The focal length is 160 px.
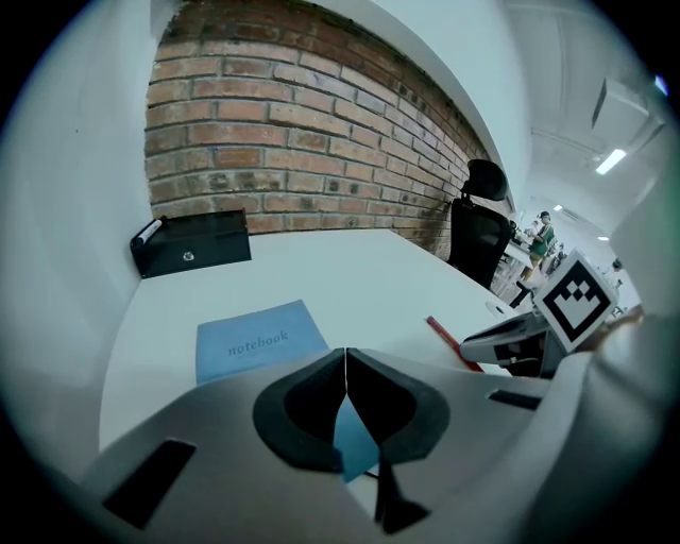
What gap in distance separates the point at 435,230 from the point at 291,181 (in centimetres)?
91.8

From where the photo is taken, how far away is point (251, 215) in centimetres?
38.7

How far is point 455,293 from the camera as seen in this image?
0.35 meters

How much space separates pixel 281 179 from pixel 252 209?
11.2 centimetres

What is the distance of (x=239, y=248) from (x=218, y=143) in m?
0.26

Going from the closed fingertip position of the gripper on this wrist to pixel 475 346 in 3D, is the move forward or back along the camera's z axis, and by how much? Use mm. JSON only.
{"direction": "forward", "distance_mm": 49}

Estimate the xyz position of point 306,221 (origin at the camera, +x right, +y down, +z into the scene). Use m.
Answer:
(-0.112, -0.157, 0.485)

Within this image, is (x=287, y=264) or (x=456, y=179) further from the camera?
(x=456, y=179)

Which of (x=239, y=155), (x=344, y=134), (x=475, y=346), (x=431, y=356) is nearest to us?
(x=475, y=346)

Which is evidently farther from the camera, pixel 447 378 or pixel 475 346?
pixel 475 346

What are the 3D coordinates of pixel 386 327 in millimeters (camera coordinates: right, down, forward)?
(68, 87, 236)

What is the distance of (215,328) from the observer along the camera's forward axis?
166 mm

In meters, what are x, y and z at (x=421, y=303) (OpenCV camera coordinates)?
(0.157, 0.064, 0.298)

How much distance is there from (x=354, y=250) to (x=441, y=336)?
0.30 meters

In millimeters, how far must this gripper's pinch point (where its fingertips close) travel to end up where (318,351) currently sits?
81

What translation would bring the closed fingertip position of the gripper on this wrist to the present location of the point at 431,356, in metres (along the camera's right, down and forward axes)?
(0.123, 0.071, 0.092)

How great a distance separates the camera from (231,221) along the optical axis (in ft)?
0.99

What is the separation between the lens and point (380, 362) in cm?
8.2

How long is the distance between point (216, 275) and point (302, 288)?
16.7 centimetres

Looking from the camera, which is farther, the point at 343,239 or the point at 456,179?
the point at 456,179

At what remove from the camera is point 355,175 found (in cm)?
48.4

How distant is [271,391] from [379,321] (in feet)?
0.71

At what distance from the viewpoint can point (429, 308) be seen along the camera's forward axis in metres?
0.29

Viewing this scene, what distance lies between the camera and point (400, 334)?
0.23 m

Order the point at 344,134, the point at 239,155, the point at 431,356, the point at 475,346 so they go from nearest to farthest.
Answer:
the point at 475,346 < the point at 431,356 < the point at 239,155 < the point at 344,134

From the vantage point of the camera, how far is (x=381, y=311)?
0.26 m

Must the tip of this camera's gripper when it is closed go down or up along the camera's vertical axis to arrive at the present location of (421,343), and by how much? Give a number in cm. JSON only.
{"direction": "down", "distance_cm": 5.7}
